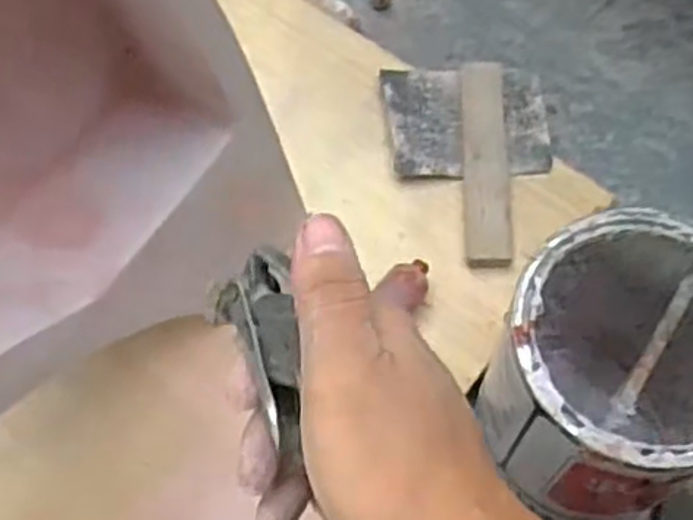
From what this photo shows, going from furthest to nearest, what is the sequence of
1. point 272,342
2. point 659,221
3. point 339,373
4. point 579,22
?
1. point 579,22
2. point 659,221
3. point 272,342
4. point 339,373

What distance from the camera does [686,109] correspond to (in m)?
0.88

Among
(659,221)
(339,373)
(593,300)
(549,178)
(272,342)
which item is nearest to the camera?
(339,373)

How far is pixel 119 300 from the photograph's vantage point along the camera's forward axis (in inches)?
21.86

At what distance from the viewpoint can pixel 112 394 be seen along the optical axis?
0.70 m

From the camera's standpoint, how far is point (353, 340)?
0.938 ft

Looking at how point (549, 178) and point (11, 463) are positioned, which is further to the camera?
point (549, 178)

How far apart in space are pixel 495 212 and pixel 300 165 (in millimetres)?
181

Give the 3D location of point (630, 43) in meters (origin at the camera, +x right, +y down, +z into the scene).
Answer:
(0.293, -0.224, 0.907)

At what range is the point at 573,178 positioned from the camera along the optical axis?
0.79 meters

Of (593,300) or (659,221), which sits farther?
(593,300)

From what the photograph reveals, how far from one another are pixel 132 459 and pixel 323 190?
0.28 meters

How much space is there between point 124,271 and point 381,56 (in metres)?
0.39

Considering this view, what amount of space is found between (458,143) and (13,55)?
1.324 feet

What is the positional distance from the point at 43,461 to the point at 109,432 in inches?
2.22

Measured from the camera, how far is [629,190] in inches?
32.32

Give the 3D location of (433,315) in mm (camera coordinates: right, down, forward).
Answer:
(72, 45, 733)

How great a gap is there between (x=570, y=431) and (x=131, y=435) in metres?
0.34

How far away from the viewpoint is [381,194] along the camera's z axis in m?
0.80

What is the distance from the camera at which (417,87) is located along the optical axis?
32.82 inches

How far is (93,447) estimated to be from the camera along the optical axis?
2.272ft

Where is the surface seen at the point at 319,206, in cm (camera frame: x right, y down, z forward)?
(-2.3, -4.6, 78.4)

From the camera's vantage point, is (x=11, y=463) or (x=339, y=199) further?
(x=339, y=199)
